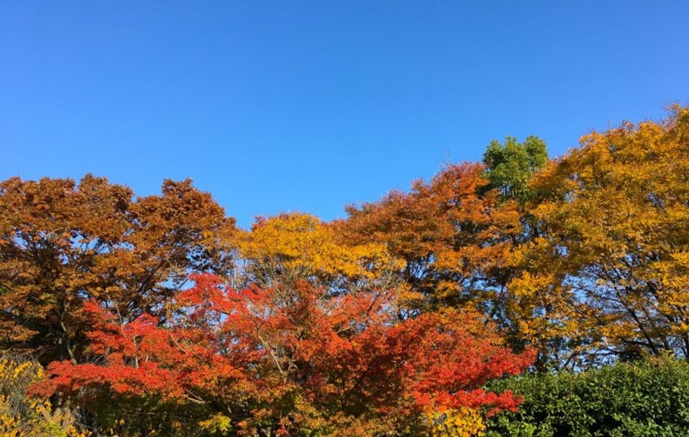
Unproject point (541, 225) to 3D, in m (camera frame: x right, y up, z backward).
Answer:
(7.31, -0.26, -17.03)

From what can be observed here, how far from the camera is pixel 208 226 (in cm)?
1750

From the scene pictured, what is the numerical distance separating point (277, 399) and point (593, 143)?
12335 mm

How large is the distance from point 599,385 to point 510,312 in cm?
699

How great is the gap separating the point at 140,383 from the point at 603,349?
12.3 m

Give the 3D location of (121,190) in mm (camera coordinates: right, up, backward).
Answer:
(-8430, 1061, -17391)

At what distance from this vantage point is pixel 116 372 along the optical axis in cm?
967

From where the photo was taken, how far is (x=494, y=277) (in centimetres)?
1772

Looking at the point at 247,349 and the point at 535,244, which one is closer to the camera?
the point at 247,349

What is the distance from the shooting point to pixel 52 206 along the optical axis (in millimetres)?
15164

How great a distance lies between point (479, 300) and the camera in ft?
55.1

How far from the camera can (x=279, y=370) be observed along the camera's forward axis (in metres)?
8.63

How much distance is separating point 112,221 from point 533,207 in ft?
49.4

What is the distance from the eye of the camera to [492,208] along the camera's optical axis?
18031 millimetres

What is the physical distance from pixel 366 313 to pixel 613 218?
7079 mm

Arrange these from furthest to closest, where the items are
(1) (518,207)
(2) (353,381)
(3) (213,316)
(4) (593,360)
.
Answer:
1. (1) (518,207)
2. (4) (593,360)
3. (3) (213,316)
4. (2) (353,381)

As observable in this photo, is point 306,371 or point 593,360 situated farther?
point 593,360

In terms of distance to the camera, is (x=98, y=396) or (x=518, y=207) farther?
(x=518, y=207)

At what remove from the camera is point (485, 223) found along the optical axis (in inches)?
693

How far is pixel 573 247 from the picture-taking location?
41.5 feet

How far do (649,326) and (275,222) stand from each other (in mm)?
11352

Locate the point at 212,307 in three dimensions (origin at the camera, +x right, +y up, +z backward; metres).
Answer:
(-2.84, -1.91, -9.93)

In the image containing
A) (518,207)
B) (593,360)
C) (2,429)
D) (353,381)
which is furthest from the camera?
(518,207)
